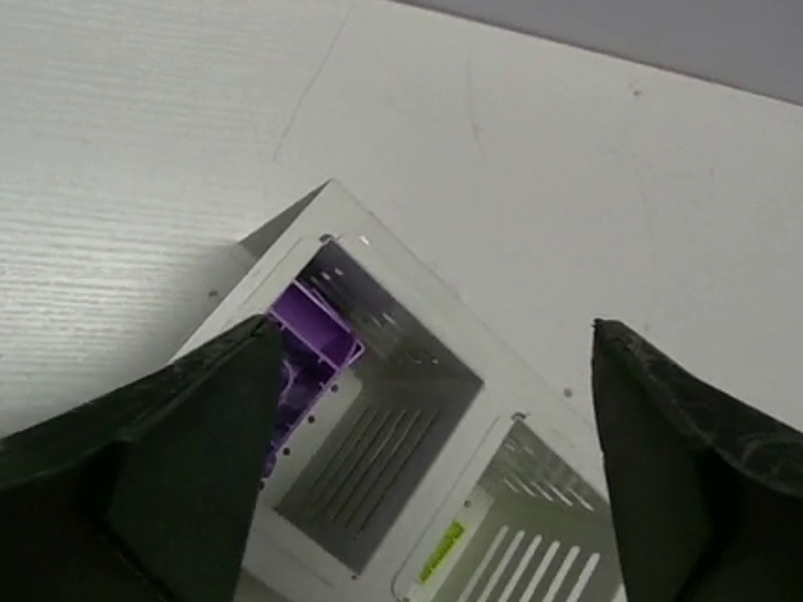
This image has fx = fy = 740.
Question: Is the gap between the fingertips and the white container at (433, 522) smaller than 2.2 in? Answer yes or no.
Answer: No

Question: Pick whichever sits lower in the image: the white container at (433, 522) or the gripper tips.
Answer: The white container at (433, 522)

